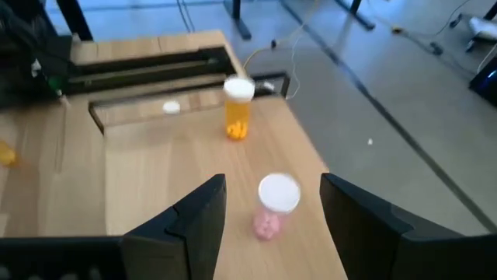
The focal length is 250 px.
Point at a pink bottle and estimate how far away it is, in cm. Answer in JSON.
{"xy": [278, 186], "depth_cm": 15.7}
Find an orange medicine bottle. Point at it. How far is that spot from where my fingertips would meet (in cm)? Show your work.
Where the fingertips would meet: pixel (277, 182), depth ≈ 10.9 cm
Orange medicine bottle: pixel (238, 85), depth ≈ 21.4 cm
Ahead = object depth - fingertip depth = 21.4 - 10.9 = 10.5 cm
Right of the fingertips ≈ -2.3 cm
Down from the fingertips ≈ -6.5 cm
Distance = √(ahead² + right² + down²) = √(10.5² + (-2.3)² + (-6.5)²) = 12.6 cm
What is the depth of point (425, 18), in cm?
289.9
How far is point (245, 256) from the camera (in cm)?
18.7
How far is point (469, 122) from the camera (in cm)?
181.4
